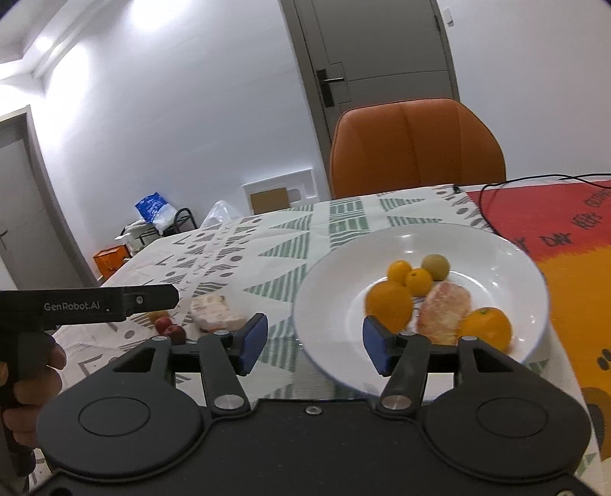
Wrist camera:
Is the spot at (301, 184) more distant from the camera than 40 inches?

Yes

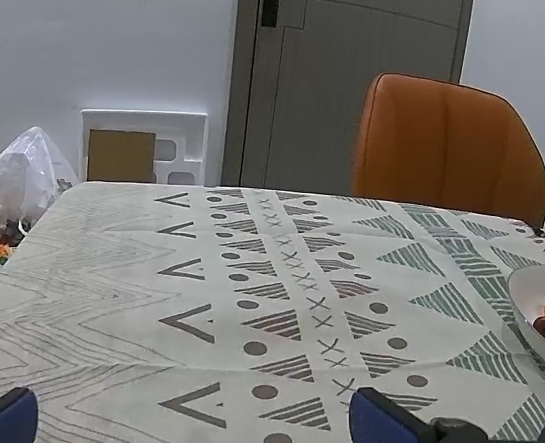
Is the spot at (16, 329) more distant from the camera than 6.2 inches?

Yes

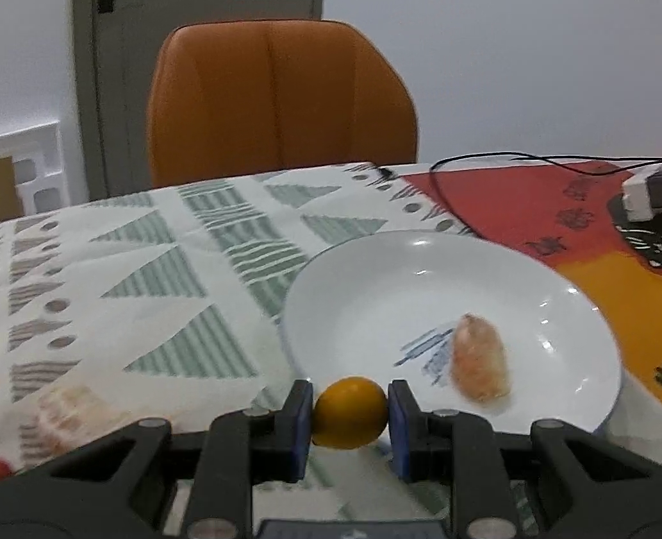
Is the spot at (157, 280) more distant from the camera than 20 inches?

No

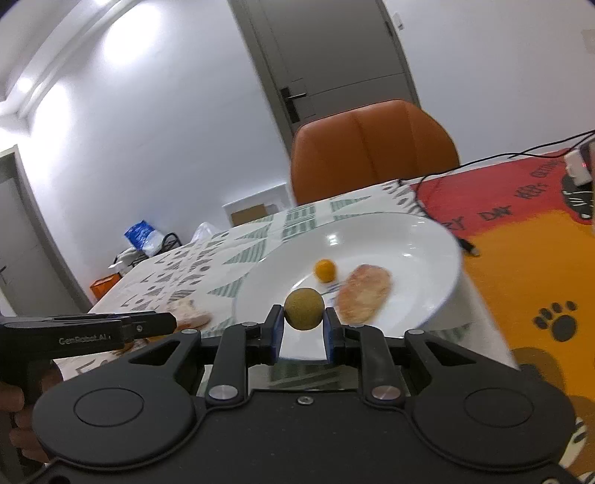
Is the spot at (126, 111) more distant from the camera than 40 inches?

Yes

